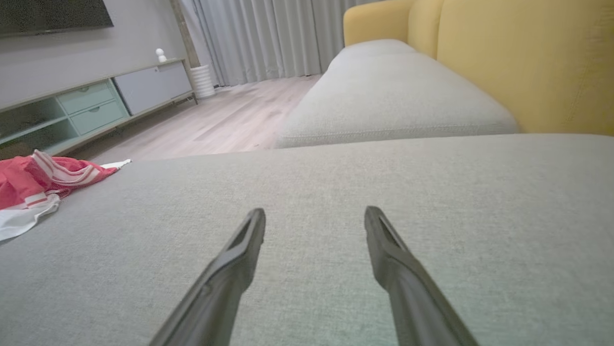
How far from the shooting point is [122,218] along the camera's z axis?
0.987 ft

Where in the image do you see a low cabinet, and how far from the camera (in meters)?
[88, 104], 1.866 meters

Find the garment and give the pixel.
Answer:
(28,185)

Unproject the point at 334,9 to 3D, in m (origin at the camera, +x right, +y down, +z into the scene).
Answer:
(0.343, -2.025, 3.244)

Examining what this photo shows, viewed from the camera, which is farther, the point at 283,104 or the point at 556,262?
the point at 283,104

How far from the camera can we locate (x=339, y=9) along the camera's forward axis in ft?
10.607

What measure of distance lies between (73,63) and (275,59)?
228.3 cm

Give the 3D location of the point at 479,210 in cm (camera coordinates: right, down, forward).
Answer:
(15.3, 3.3, 21.4)

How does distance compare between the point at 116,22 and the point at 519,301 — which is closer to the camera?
the point at 519,301

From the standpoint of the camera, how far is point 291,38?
3.478 m

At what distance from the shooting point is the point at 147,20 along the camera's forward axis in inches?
109.36

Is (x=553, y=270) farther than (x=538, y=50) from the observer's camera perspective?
No

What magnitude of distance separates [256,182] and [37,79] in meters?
2.508

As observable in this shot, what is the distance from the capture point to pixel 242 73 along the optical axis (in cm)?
383.3

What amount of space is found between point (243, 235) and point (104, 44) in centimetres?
309.7

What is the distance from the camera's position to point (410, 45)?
2072 mm

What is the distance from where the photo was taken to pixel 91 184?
0.436m

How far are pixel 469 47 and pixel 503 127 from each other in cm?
53.5

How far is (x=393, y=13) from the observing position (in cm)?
236.4
